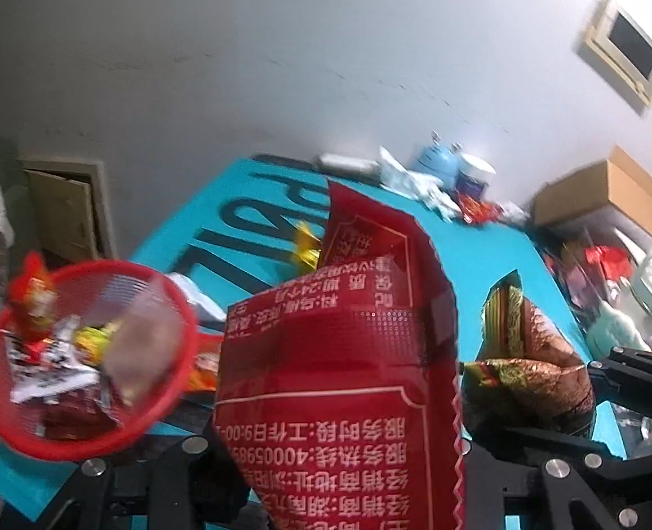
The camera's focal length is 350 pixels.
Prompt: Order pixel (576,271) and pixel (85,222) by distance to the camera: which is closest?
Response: pixel (576,271)

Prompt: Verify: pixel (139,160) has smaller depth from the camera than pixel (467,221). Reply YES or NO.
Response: NO

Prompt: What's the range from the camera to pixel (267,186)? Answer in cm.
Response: 53.7 centimeters

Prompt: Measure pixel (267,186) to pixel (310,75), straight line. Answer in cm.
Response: 25.9 centimeters

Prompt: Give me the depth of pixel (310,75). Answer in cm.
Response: 60.0 centimeters

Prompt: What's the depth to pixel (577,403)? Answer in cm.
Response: 9.0 centimeters

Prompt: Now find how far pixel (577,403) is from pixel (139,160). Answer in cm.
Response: 90.3 centimeters

